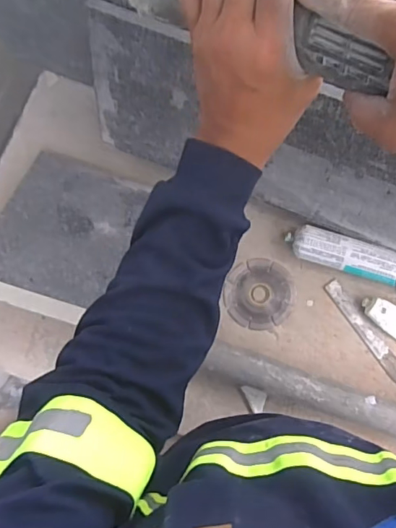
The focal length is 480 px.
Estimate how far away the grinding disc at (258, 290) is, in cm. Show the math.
Edge pixels: (258, 258), (258, 331)
Physical size: about 10.9 cm
Apparent size = 331 - 258 = 73 px
Depth = focal length * physical size / apparent size = 480 * 10.9 / 73 = 71.7 cm
